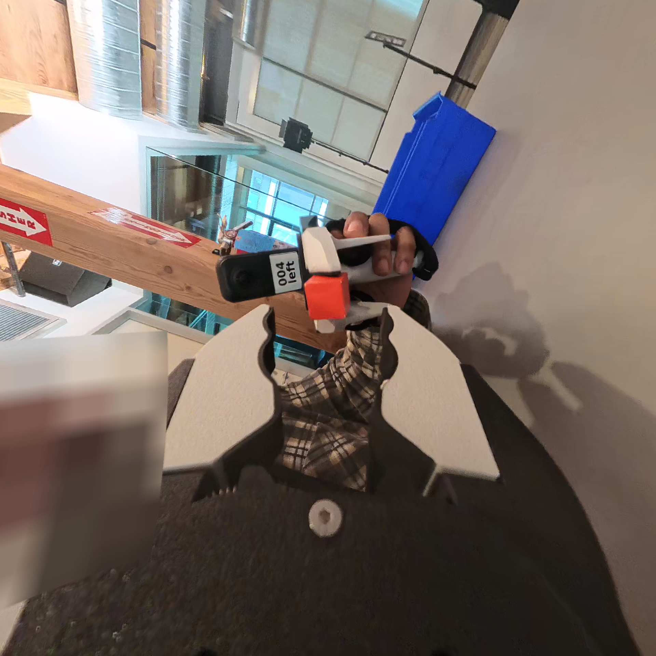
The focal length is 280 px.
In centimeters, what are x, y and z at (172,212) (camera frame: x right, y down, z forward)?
(-159.7, -119.1, 282.5)

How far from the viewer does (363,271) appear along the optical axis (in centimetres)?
22.8

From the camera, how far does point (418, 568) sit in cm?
4.3

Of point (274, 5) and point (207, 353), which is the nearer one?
point (207, 353)

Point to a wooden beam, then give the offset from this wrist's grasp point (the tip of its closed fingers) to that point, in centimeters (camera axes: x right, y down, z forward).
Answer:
(106, 241), offset (-66.2, -24.9, 68.0)

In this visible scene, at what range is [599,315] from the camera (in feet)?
0.573

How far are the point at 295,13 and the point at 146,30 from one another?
2.156m

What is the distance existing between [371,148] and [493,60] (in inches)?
181.49

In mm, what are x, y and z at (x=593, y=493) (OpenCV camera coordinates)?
(141, 88, 146)

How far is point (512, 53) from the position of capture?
44.4cm

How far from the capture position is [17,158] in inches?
78.11

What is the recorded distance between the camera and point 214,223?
12.762 feet

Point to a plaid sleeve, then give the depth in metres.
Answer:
[330,408], 0.463 metres

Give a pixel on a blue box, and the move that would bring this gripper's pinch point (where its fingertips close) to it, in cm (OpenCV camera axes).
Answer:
[433,170], offset (16.2, -23.3, 28.0)

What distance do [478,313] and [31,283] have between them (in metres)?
2.989

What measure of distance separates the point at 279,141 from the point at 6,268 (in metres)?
3.843

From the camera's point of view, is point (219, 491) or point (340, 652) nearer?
point (340, 652)

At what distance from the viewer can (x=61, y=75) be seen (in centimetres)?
215.9

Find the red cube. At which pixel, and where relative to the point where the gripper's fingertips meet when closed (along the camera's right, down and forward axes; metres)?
(325,296), offset (-0.001, -0.007, -0.001)

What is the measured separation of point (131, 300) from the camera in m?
2.427

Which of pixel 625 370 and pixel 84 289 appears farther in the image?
pixel 84 289
